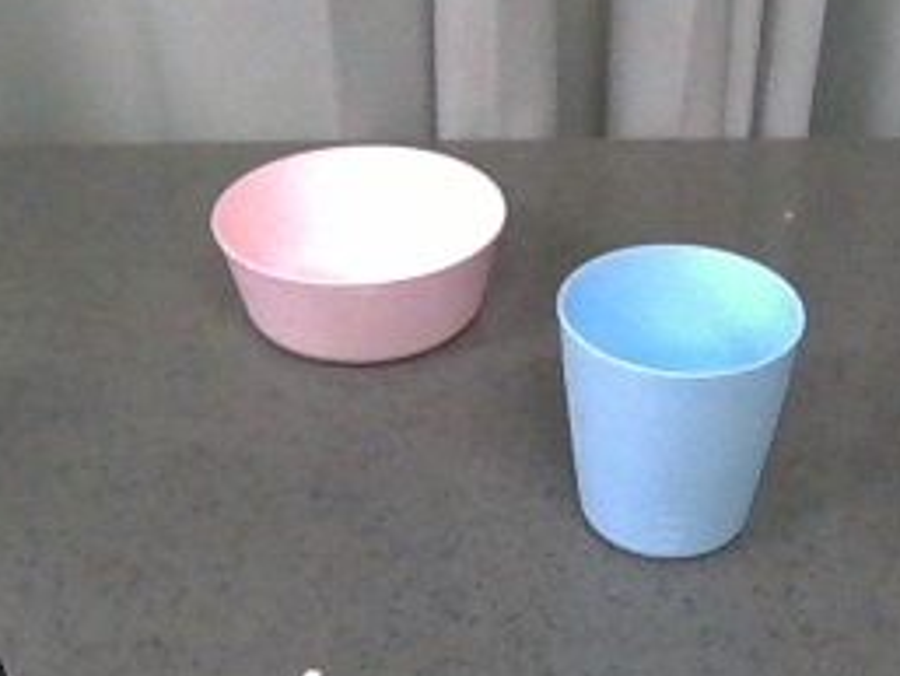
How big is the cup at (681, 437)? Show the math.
True size ≈ 10.3 cm
Endpoints: (681, 246), (681, 555)
Size in the image = 555 − 246 = 309 px
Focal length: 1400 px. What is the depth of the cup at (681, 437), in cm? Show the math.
Distance = focal length × true size ÷ size in the image = 1400 × 10.3 ÷ 309 = 46.7 cm
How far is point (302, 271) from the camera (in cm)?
61.3
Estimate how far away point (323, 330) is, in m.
0.548
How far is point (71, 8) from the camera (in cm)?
72.4
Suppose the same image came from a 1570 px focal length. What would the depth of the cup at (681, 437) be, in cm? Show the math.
Distance = focal length × true size ÷ size in the image = 1570 × 10.3 ÷ 309 = 52.3 cm
